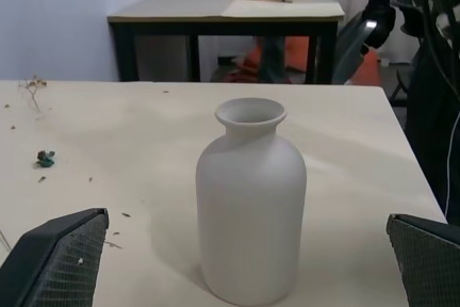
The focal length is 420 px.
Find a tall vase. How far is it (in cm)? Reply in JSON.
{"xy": [251, 173], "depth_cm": 25.3}
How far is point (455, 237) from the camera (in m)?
0.079
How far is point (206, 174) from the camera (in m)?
0.263
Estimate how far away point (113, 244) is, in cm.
35.6
